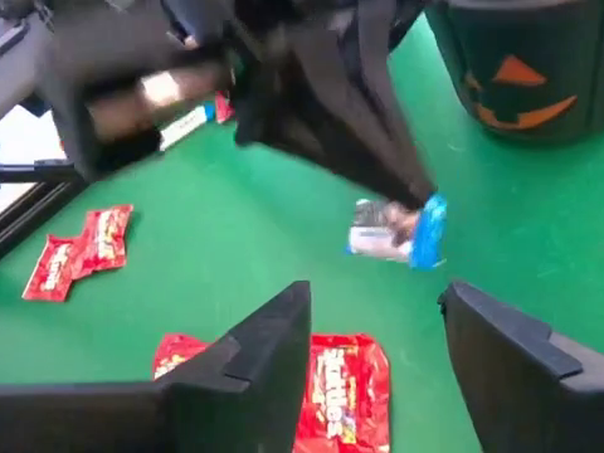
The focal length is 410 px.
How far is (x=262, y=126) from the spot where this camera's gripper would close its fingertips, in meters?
0.090

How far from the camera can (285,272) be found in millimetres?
357

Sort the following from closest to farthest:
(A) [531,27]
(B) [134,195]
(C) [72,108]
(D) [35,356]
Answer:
1. (C) [72,108]
2. (A) [531,27]
3. (D) [35,356]
4. (B) [134,195]

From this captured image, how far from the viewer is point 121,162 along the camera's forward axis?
0.148 meters

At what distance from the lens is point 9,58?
875 millimetres

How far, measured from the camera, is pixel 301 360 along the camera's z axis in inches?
3.57

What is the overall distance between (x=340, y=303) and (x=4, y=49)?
0.990 meters

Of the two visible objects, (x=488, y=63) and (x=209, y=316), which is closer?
(x=488, y=63)

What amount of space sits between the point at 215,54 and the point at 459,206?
22.8 centimetres

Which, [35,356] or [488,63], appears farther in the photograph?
[35,356]

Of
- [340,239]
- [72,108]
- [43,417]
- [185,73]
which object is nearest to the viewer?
[43,417]

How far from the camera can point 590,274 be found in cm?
23.9

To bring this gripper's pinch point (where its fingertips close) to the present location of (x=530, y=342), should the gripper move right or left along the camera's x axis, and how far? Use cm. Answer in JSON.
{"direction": "right", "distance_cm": 1.8}

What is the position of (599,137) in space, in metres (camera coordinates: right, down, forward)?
(0.220, -0.066, 0.280)

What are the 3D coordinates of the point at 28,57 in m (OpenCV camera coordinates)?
(-0.515, -0.320, 0.820)

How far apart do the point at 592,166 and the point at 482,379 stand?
27.0 cm

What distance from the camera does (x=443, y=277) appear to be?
285 mm

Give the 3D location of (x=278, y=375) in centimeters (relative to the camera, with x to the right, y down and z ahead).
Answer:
(-0.4, 2.6, 7.2)

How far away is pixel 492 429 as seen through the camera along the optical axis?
0.075 metres

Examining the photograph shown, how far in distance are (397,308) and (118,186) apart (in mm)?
425

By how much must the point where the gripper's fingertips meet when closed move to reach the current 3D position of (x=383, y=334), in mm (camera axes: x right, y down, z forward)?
(37, 58, 178)

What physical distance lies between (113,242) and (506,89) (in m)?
0.420

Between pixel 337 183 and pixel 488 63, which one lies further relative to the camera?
pixel 337 183

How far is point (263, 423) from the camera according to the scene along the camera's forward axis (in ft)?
0.210

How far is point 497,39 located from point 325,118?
136mm

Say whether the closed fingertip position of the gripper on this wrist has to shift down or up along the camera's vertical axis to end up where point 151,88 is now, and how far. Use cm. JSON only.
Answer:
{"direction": "up", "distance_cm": 6.1}

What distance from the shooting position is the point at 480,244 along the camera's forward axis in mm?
285
